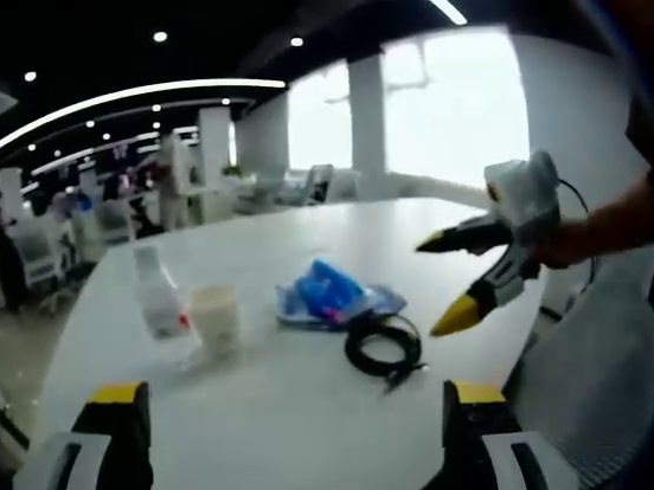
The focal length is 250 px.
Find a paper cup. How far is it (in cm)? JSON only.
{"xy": [215, 317], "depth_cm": 30.2}
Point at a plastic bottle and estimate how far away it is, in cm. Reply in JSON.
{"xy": [158, 294], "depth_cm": 25.6}
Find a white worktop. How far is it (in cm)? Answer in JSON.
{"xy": [295, 426], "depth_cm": 23.2}
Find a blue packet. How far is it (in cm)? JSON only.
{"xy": [328, 296], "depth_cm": 40.6}
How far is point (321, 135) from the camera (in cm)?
362.8
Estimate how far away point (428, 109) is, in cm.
193.9
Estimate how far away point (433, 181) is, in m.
2.24
